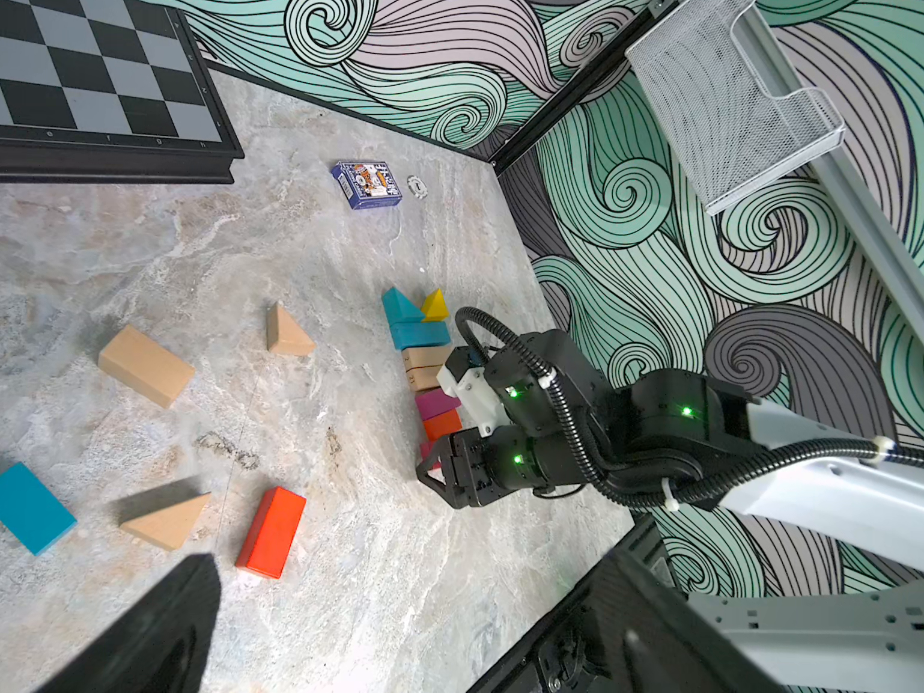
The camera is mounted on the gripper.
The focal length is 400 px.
Query: Please report the left/right offset of the teal block at (21, 501) from the gripper.
A. right: 23.3 cm B. left: 23.3 cm
Result: B.
Query: How far forward until the jaws are level with the red block at (265, 551)?
A. 24.9 cm B. 14.7 cm C. 42.2 cm D. 71.7 cm
Result: B.
Query: What is the forward (approach-axis) distance from the jaw tips to the teal block at (21, 501)?
A. 11.6 cm B. 7.3 cm
Result: A.
Query: Would a move to the left bring the gripper in line with the red block at (265, 551)?
A. No B. Yes
Result: B.
